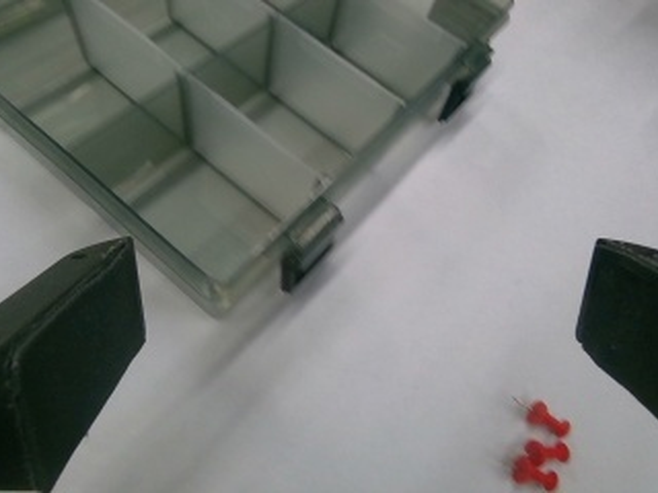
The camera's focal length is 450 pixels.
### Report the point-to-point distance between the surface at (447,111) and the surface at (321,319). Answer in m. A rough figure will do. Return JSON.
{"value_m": 0.12}

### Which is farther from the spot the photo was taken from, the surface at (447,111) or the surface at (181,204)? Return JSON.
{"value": "surface at (447,111)"}

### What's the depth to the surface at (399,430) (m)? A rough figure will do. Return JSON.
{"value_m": 0.16}

